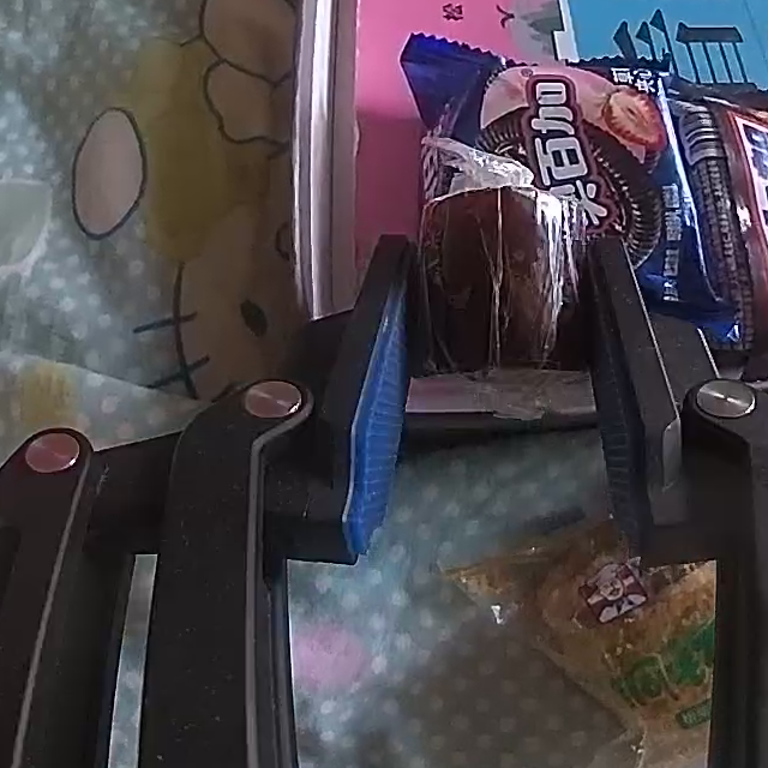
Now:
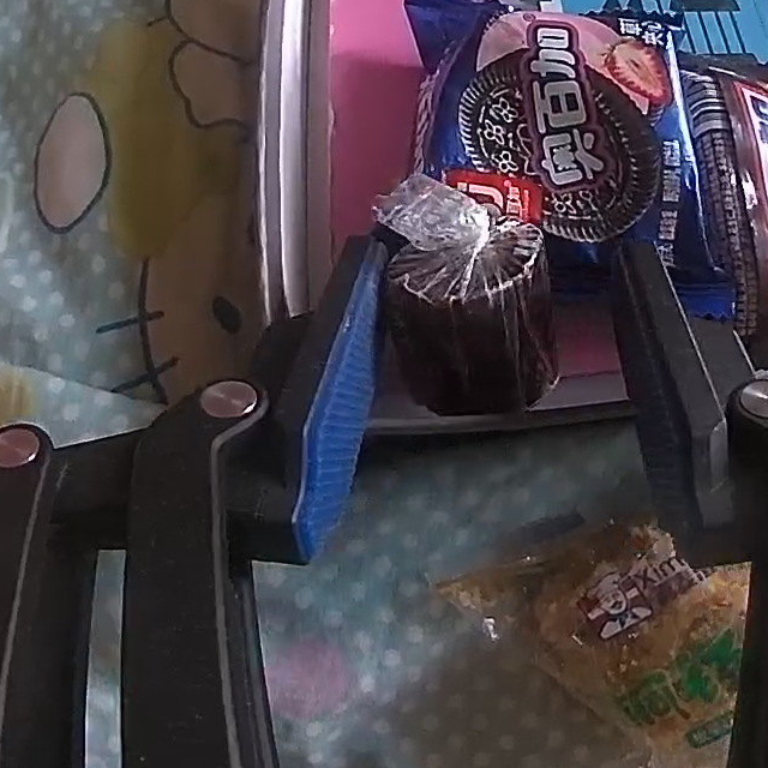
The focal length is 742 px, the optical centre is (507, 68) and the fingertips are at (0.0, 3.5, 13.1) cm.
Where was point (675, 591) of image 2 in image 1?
[668, 581]
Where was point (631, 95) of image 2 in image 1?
[628, 144]
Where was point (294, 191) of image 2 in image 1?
[322, 202]
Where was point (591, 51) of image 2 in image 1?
[587, 102]
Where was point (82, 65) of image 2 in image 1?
[118, 81]
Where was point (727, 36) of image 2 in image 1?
[730, 66]
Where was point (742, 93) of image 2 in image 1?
[735, 121]
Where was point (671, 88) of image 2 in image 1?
[665, 132]
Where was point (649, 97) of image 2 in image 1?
[645, 145]
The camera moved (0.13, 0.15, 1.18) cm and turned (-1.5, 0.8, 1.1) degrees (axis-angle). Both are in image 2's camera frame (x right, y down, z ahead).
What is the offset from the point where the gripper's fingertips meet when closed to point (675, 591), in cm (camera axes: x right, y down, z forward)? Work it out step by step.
In image 1: (668, 581)
Lens distortion: too large to triangulate
Depth ≈ 9.5 cm
Right of the camera ≈ 2.7 cm
Down from the camera ≈ 8.4 cm
Offset = (right, down, depth) − fingertips = (2.7, 8.4, 9.5) − (0.0, 3.5, 13.1) = (2.7, 4.9, -3.6) cm
Would closing now pinch that exact spot? no
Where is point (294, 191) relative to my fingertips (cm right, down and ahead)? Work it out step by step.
In image 1: (322, 202)
Lens distortion: too large to triangulate
Depth ≈ 13.9 cm
Right of the camera ≈ -4.2 cm
Down from the camera ≈ 2.4 cm
Offset = (right, down, depth) − fingertips = (-4.2, 2.4, 13.9) − (0.0, 3.5, 13.1) = (-4.2, -1.1, 0.8) cm
Would closing now pinch that exact spot? maybe
